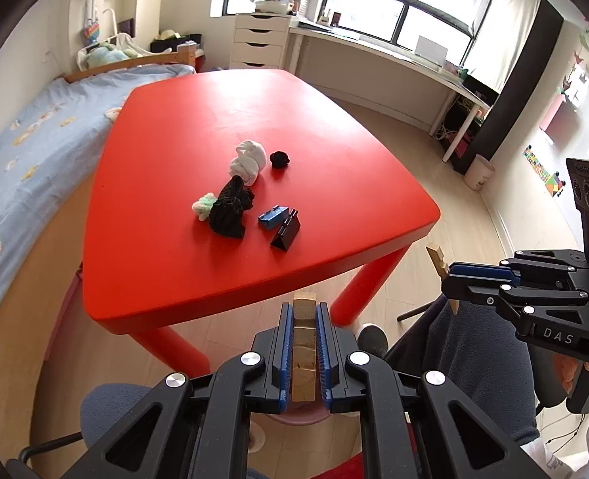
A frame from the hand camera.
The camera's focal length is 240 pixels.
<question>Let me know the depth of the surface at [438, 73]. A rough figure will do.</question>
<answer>53 inches</answer>
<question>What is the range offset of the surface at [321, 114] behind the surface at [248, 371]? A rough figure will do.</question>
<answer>16 inches</answer>
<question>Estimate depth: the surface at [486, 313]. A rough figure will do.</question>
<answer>8 inches</answer>
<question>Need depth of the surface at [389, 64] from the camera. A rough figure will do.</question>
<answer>60 inches</answer>
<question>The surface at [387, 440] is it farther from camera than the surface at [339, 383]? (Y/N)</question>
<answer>N</answer>
